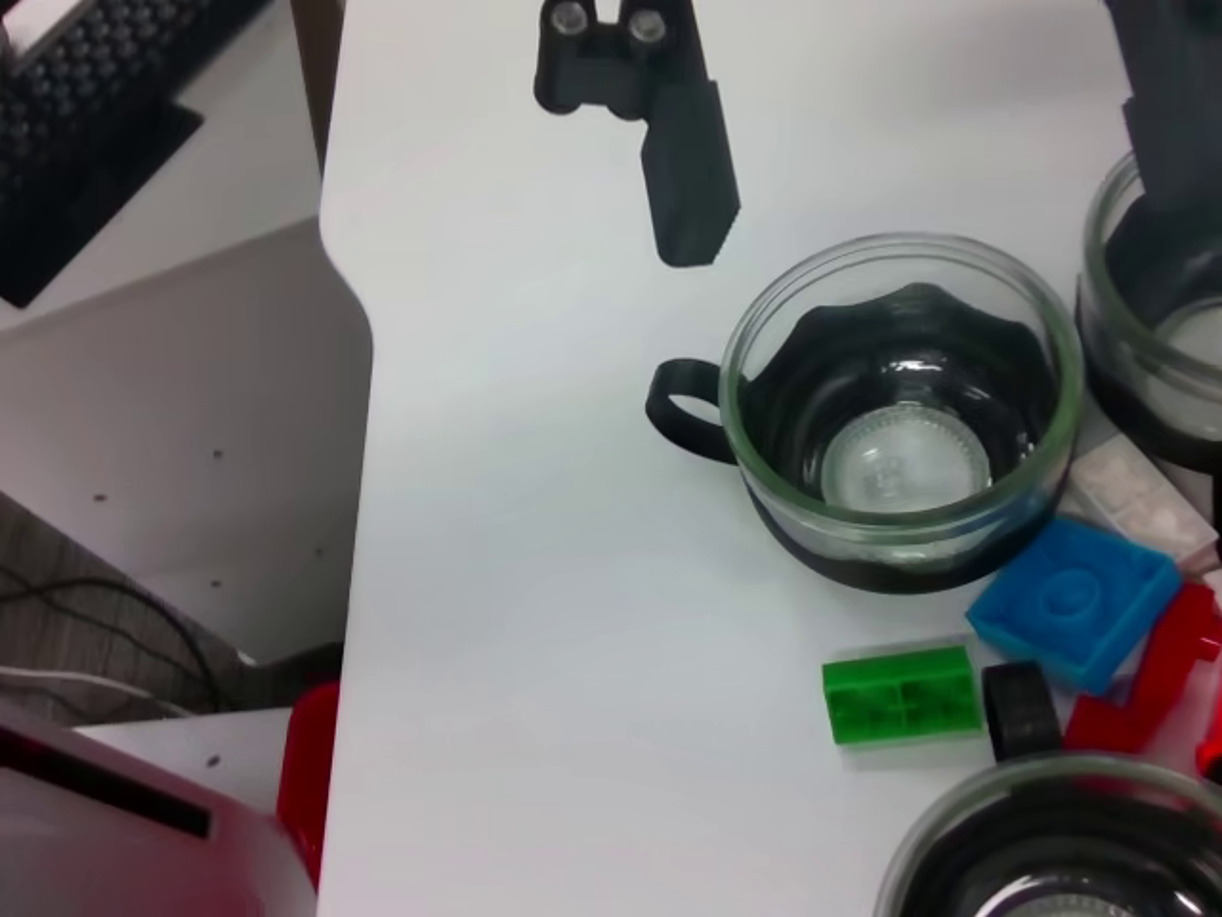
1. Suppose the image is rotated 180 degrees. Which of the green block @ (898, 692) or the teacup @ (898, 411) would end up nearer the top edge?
the green block
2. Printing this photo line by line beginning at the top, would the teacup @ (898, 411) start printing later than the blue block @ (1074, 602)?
no
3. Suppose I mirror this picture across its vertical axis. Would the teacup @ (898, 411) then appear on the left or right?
left
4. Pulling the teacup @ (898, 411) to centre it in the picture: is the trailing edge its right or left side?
right
